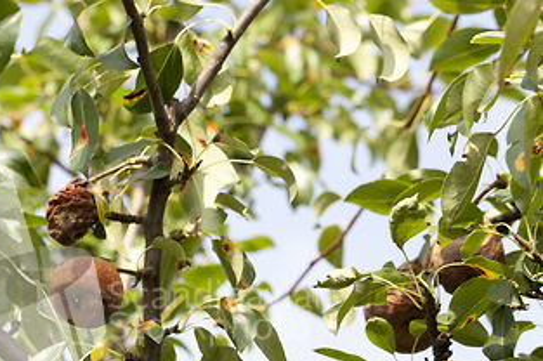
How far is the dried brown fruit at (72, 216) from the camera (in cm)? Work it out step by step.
Endpoints: (73, 179), (73, 245)
Actual span: about 4.0 cm
Span in the image = 245 - 179 = 66 px
Focal length: about 5510 px
Depth = focal length * actual span / span in the image = 5510 * 4.0 / 66 = 333.9 cm
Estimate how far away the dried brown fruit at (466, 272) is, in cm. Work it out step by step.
Endpoints: (438, 276), (501, 238)
Actual span: about 4.6 cm
Span in the image = sqrt((501 - 438)^2 + (276 - 238)^2) = 74 px
Depth = focal length * actual span / span in the image = 5510 * 4.6 / 74 = 342.5 cm
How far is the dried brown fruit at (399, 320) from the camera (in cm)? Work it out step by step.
Endpoints: (385, 299), (430, 346)
Actual span: about 4.1 cm
Span in the image = sqrt((430 - 385)^2 + (346 - 299)^2) = 65 px
Depth = focal length * actual span / span in the image = 5510 * 4.1 / 65 = 347.6 cm
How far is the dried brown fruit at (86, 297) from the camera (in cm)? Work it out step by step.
Endpoints: (49, 292), (123, 292)
Actual span: about 4.6 cm
Span in the image = 123 - 49 = 74 px
Depth = focal length * actual span / span in the image = 5510 * 4.6 / 74 = 342.5 cm
